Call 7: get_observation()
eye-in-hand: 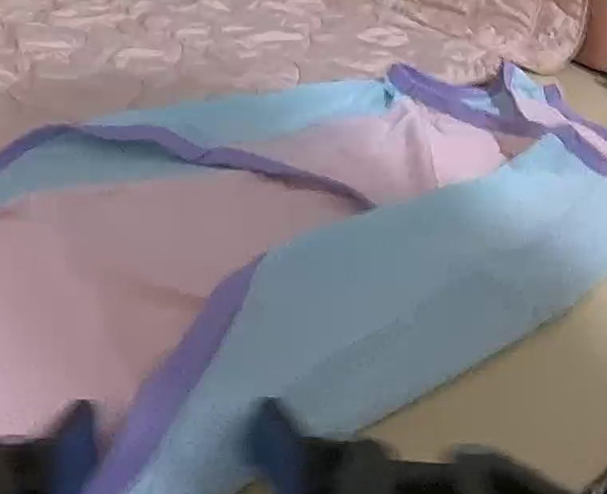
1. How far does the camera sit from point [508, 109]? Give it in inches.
Roughly 16.7 inches.
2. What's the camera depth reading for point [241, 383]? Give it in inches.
Approximately 6.7 inches.
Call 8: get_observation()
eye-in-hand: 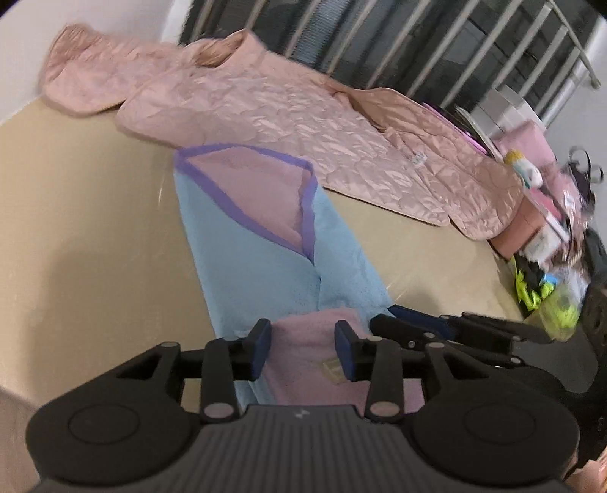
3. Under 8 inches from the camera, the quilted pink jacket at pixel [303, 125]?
No.
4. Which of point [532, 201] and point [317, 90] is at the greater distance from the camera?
It would be point [317, 90].
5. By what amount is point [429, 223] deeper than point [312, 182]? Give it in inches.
Estimated 4.4 inches.
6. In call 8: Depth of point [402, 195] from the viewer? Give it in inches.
Maybe 16.5 inches.
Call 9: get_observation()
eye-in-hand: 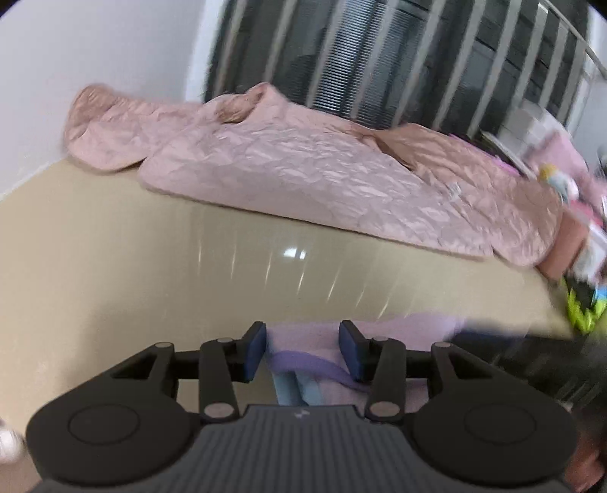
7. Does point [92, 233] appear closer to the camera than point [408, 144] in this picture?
Yes.
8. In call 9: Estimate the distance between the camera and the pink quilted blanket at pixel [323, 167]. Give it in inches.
The camera is 17.8 inches from the pink quilted blanket at pixel [323, 167].
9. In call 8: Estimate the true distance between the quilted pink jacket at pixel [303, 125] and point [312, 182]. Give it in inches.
It comes to 7.5 inches.
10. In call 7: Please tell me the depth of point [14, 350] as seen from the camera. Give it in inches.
Depth: 7.1 inches.
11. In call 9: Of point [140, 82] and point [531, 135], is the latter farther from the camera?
Yes.
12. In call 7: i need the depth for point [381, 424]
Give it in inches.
7.2 inches, roughly.
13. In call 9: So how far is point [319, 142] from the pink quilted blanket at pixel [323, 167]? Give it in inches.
Roughly 6.7 inches.
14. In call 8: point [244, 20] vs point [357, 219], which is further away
Point [244, 20] is further.
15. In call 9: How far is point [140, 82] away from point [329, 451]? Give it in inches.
Just about 28.2 inches.
